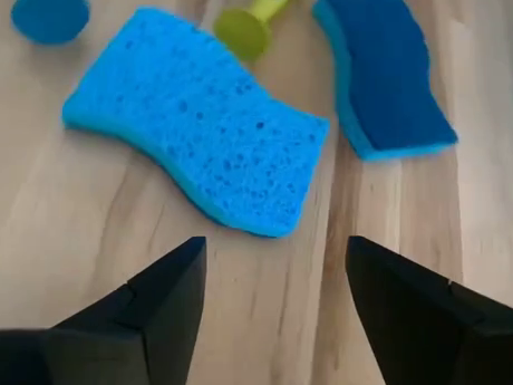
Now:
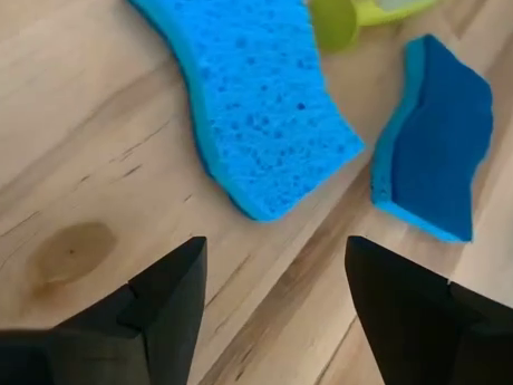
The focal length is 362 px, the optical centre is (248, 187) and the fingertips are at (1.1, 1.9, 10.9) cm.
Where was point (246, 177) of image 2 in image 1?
[252, 212]
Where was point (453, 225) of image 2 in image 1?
[435, 136]
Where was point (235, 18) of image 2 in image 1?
[166, 89]
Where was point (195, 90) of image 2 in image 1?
[172, 168]
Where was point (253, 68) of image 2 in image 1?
[205, 120]
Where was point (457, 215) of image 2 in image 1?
[434, 126]
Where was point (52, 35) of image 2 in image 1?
[39, 190]
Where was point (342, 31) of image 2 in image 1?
[256, 38]
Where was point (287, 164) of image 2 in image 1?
[277, 180]
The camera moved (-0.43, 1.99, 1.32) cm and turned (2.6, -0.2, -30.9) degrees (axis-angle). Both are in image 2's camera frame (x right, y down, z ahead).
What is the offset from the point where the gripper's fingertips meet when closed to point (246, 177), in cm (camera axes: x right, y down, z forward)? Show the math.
Same point in image 1: (252, 212)
Lens distortion: small
With the camera's turn undone = (252, 212) rotated by (-2.6, 0.2, 30.9) degrees = (235, 227)
Shift in y = 227 - 177 = 50 px
Pixels from centre = 227 - 187 = 40 px
Depth = (focal length * move down - pixels from centre * move ahead) / shift = (362 * 1.99 - 40 * 1.32) / 50 = (720.38 - 52.8) / 50 = 667.58 / 50 = 13.4 cm
Right of the camera = (x - centre x) * depth / focal length = (246 - 248) * 13.4 / 362 = -0.1 cm
Down from the camera = (y - centre y) * depth / focal length = (177 - 187) * 13.4 / 362 = -0.4 cm
From the fingertips = (right, down, depth) - fingertips = (-0.1, -0.4, 13.4) - (1.1, 1.9, 10.9) = (-1.2, -2.3, 2.5) cm
Between the fingers? no
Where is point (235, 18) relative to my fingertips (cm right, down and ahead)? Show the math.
Same point in image 1: (166, 89)
Lens distortion: small
With the camera's turn undone = (166, 89) rotated by (-2.6, 0.2, 30.9) degrees = (225, 78)
Shift in y = 78 - 18 = 60 px
Pixels from centre = 78 - 187 = -109 px
Depth = (focal length * move down - pixels from centre * move ahead) / shift = (362 * 1.99 - (-109) * 1.32) / 60 = (720.38 - (-143.88)) / 60 = 864.26 / 60 = 14.4 cm
Right of the camera = (x - centre x) * depth / focal length = (235 - 248) * 14.4 / 362 = -0.5 cm
Down from the camera = (y - centre y) * depth / focal length = (18 - 187) * 14.4 / 362 = -6.7 cm
From the fingertips = (right, down, depth) - fingertips = (-0.5, -6.7, 14.4) - (1.1, 1.9, 10.9) = (-1.6, -8.6, 3.5) cm
Between the fingers? no
